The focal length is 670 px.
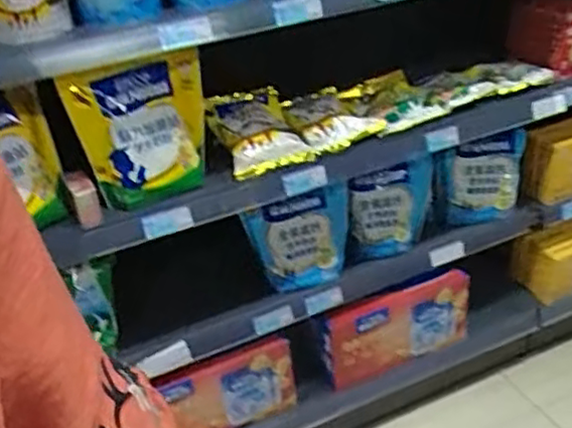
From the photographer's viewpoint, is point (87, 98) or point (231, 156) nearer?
point (87, 98)

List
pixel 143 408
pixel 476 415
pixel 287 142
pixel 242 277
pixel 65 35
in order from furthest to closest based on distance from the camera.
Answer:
pixel 476 415
pixel 242 277
pixel 287 142
pixel 65 35
pixel 143 408

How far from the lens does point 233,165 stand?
126.5cm

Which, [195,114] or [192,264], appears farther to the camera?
[192,264]

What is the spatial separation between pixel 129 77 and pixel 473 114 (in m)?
0.675

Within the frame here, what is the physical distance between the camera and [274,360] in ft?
4.700

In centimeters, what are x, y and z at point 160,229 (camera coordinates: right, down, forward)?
(-22.0, 2.7, 118.1)

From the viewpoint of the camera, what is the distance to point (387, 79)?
147.0 cm

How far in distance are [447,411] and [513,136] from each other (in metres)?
0.700

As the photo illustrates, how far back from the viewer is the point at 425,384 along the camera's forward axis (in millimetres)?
1643

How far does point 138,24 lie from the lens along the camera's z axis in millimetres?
1123

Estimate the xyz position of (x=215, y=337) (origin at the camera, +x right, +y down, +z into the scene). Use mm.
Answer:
(-149, 260, 1397)

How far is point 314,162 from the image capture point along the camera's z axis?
1273 millimetres

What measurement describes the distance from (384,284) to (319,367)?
0.239 m

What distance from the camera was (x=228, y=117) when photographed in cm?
135.9

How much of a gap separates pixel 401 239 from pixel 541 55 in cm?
50.9

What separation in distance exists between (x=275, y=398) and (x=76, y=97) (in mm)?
762

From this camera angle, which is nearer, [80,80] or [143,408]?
[143,408]

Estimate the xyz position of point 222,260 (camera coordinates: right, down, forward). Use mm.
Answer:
(-135, 98, 1414)

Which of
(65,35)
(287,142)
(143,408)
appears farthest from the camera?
(287,142)

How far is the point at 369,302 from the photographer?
1480 millimetres

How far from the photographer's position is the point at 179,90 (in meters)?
1.198

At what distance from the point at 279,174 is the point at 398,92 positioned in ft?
1.286
